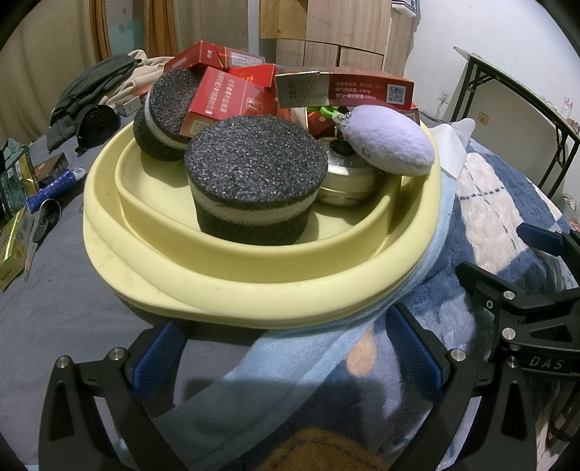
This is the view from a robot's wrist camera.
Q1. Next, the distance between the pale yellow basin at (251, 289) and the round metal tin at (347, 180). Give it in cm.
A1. 7.9 cm

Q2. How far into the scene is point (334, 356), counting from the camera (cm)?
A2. 7.8 cm

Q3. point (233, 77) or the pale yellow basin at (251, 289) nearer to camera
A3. the pale yellow basin at (251, 289)

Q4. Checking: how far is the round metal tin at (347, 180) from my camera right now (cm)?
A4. 11.8 cm

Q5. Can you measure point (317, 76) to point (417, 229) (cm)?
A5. 9.3 cm

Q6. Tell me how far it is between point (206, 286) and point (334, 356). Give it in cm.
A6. 5.4 cm

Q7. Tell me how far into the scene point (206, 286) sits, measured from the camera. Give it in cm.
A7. 7.0 cm

